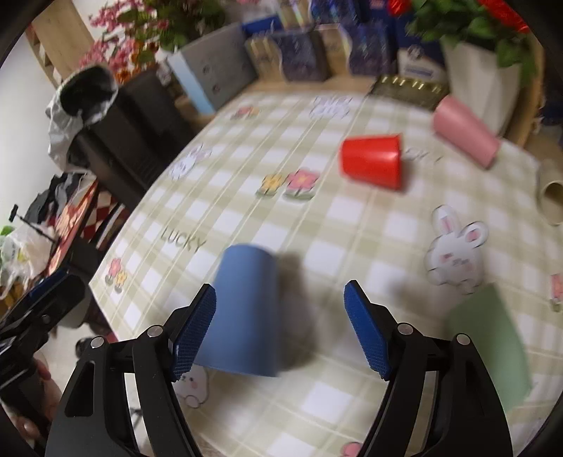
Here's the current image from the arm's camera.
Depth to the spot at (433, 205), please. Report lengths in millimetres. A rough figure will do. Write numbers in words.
two hundred one millimetres
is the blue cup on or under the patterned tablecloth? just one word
on
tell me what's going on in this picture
a dark two-fingered gripper is held over a table with a checked cloth decorated with bunnies and flowers. several coloured cups are lying on their sides or standing on the cloth. there are plants with red and pink flowers and some boxes in the background.
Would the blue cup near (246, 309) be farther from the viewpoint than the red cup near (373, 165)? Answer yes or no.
no
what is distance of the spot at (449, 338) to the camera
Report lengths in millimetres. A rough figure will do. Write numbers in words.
one hundred thirty-two millimetres
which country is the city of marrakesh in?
marrakesh is in morocco.
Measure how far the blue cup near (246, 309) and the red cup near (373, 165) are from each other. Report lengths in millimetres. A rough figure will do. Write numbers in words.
one hundred eighty millimetres
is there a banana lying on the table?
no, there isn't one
